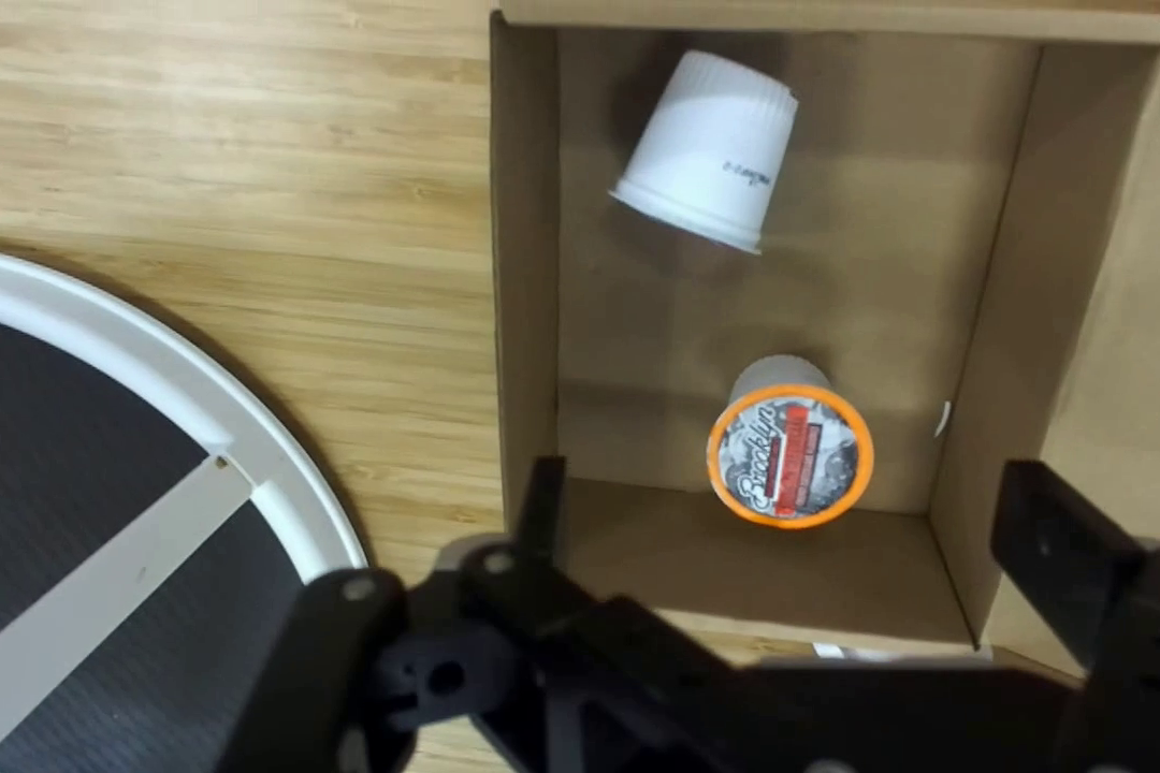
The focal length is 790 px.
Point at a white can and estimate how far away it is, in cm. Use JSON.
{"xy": [708, 156], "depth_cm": 20.8}
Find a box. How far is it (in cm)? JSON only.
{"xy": [1038, 323], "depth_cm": 21.3}
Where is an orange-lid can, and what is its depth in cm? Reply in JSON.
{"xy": [791, 456], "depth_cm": 24.3}
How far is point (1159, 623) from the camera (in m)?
0.095
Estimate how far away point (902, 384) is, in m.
0.278
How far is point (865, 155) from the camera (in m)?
0.248
